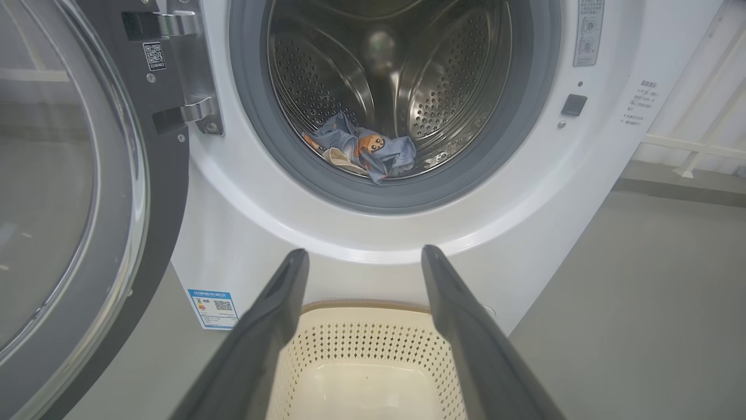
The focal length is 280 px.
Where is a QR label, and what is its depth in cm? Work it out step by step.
Pixel: (153, 56)
Edge pixels: (150, 42), (158, 70)
Span in the image = sqrt((158 - 150)**2 + (70 - 42)**2) = 29 px
True span ~ 2.0 cm
Distance from the camera = focal length * true span / span in the image = 280 * 2.0 / 29 = 19.3 cm
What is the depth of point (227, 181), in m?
0.331
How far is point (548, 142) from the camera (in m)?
0.324
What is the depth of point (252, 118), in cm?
29.6
